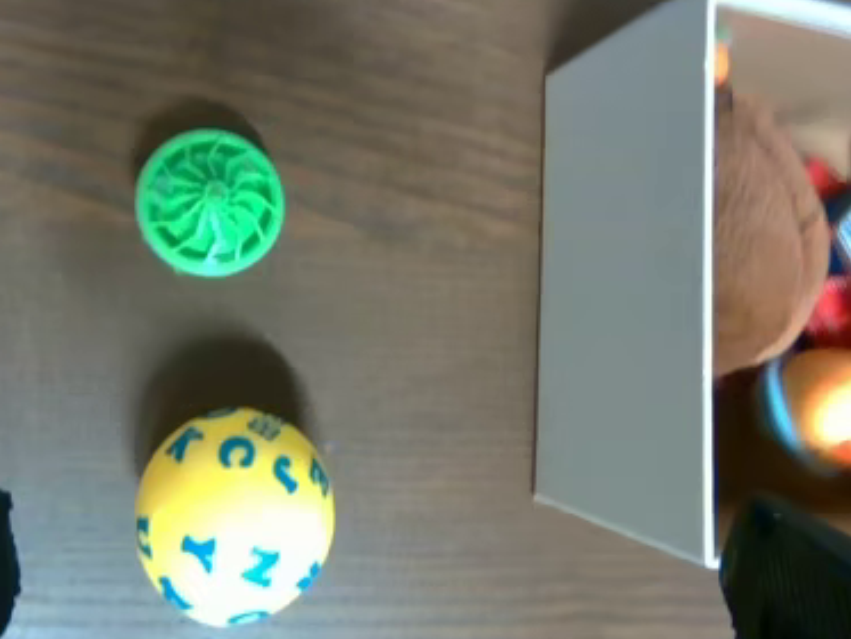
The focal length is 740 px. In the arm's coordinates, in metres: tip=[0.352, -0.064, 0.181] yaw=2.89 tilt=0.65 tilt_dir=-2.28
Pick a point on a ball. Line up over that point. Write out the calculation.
Ball: at (233, 498)
Going straight down, the gripper lands at: (209, 429)
Gap right in the picture ≈ 0.006 m
Gap up in the picture ≈ -0.019 m
Picture right, in the arm's axes = (cos(yaw), sin(yaw)) = (cos(2.89), sin(2.89)) = (-0.969, 0.249)
Picture up, in the arm's axes = (-sin(yaw), cos(yaw)) = (-0.249, -0.969)
Move = gap right × picture right + gap up × picture up = 0.006 × (-0.969, 0.249) + (-0.019) × (-0.249, -0.969) = (-0.001, 0.020) m
New position = tip + move = (0.352, -0.064) + (-0.001, 0.020) = (0.351, -0.044) m
Length of the move = √((-0.001)² + 0.020²) = 0.02002 m
Lined up before moving (within 0.02 m)? 0.02002 ≥ 0.02, so no
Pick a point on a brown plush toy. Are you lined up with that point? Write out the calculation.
Brown plush toy: at (772, 229)
Going straight down, the gripper lands at: (209, 429)
Gap right in the picture ≈ 0.179 m
Gap up in the picture ≈ 0.067 m
Picture right, in the arm's axes = (cos(yaw), sin(yaw)) = (cos(2.89), sin(2.89)) = (-0.969, 0.249)
Picture up, in the arm's axes = (-sin(yaw), cos(yaw)) = (-0.249, -0.969)
Move = gap right × picture right + gap up × picture up = 0.179 × (-0.969, 0.249) + 0.067 × (-0.249, -0.969) = (-0.190, -0.020) m
New position = tip + move = (0.352, -0.064) + (-0.190, -0.020) = (0.162, -0.084) m
Length of the move = √((-0.190)² + (-0.020)²) = 0.191 m
Lined up (within 0.02 m)? 0.191 ≥ 0.02, so no
